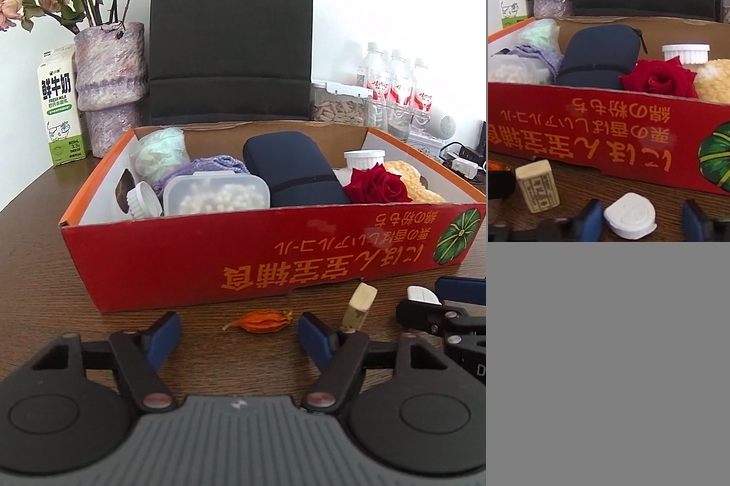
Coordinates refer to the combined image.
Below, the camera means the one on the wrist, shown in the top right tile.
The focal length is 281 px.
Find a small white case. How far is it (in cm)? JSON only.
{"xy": [630, 217], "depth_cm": 15.8}
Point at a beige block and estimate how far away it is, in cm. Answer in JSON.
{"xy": [538, 187], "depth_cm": 16.4}
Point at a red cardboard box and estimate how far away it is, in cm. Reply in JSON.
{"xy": [566, 133], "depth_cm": 18.4}
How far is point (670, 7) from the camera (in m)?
0.42
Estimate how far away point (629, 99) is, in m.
0.16
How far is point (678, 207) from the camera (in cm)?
18.0
